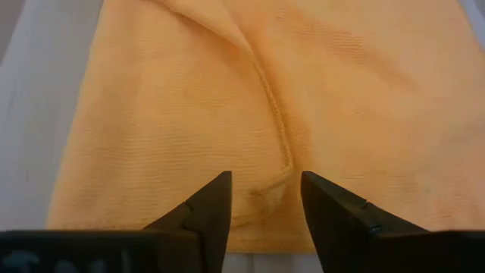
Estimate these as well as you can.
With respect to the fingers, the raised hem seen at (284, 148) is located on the right.
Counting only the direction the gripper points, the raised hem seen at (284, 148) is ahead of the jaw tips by 0.03 meters.
